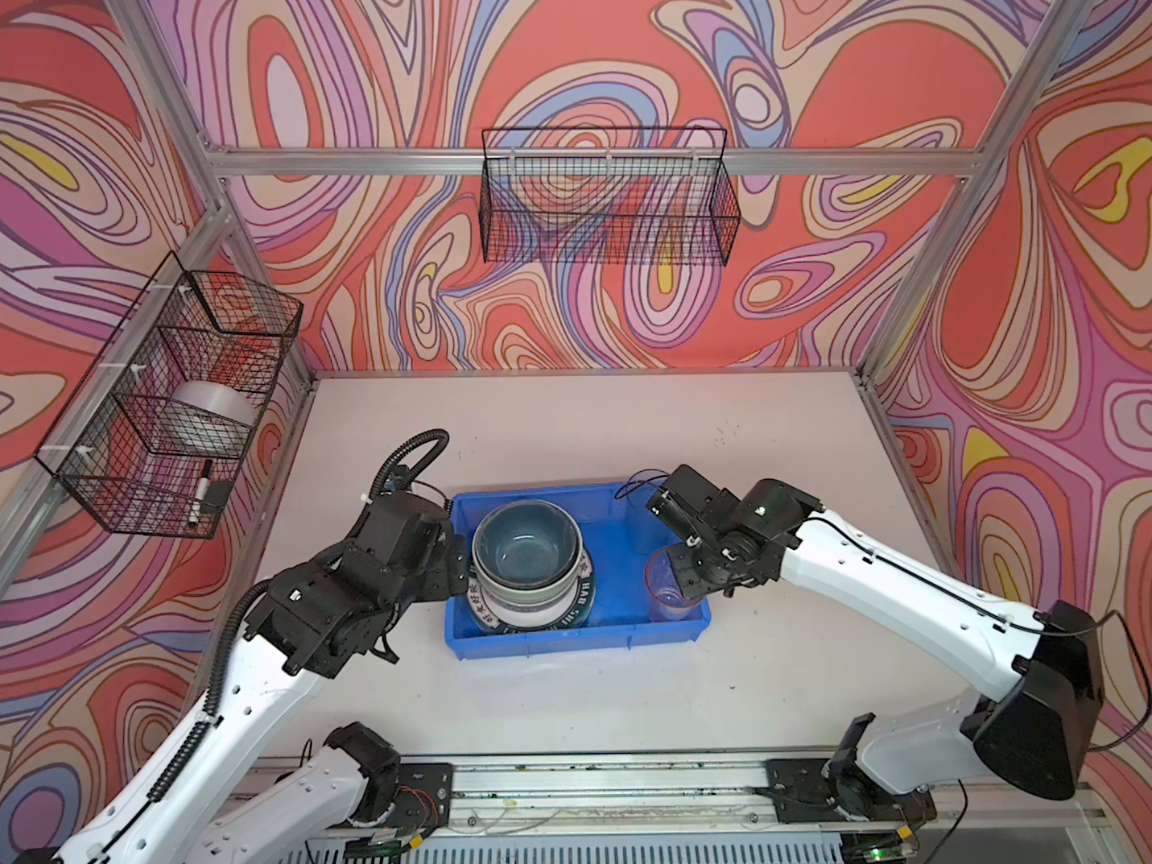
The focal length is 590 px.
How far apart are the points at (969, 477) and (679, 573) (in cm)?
61.7
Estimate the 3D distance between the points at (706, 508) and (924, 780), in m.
0.340
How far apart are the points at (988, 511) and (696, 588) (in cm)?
58.2
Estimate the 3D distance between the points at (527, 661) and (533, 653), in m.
0.015
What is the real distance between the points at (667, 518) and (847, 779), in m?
0.359
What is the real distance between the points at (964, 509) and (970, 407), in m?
0.172
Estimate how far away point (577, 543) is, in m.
0.831
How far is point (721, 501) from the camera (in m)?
0.608
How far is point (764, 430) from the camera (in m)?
1.151
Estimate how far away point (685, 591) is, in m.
0.692
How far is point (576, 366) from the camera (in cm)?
127.8
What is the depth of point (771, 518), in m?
0.536
